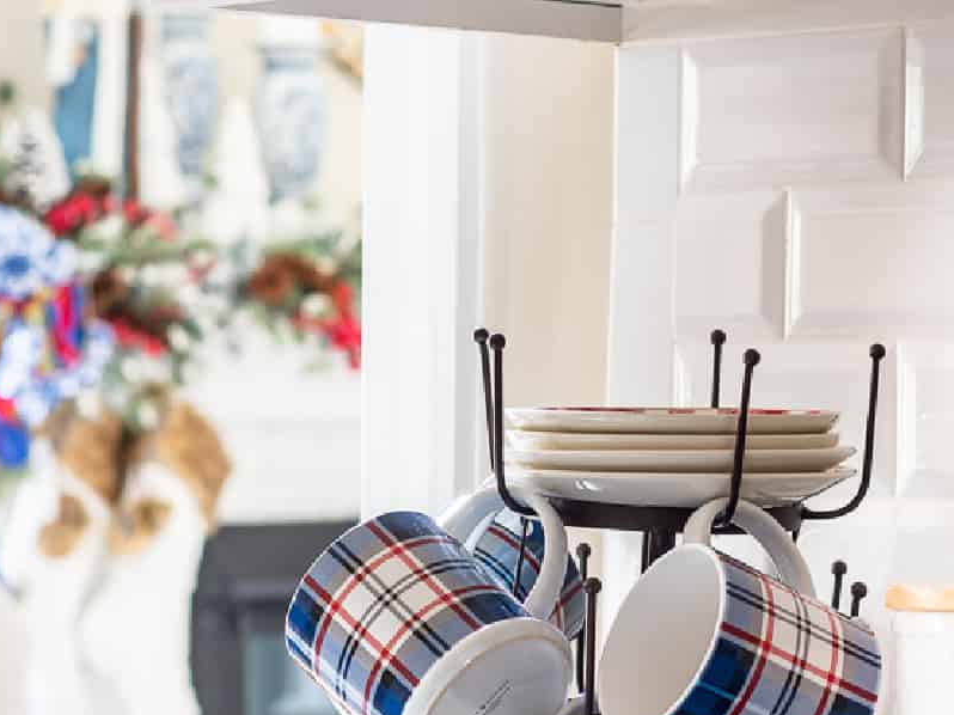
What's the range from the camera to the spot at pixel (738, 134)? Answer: Approx. 2.22m.
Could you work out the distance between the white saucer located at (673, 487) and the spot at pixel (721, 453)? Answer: Approx. 0.03m.
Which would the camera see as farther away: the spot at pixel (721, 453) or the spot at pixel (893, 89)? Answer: The spot at pixel (893, 89).
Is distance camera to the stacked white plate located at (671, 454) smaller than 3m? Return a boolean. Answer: True
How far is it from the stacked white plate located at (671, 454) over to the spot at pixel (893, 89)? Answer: Approx. 0.40m.
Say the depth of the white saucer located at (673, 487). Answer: Approx. 1.84m.
